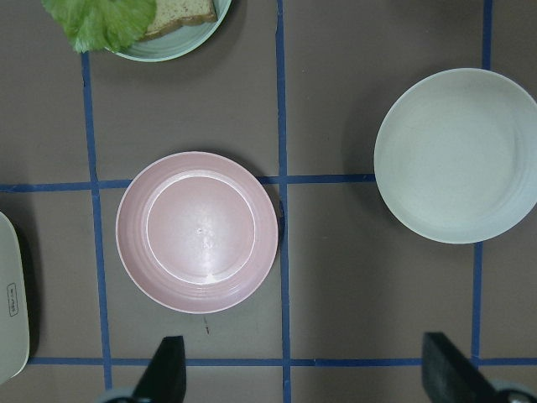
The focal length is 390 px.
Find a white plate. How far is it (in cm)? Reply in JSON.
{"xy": [457, 154], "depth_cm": 46.8}
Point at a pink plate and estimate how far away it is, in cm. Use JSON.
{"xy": [197, 232], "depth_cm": 50.1}
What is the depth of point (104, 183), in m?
0.504
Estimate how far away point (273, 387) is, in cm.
52.0
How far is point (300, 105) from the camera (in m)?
0.479
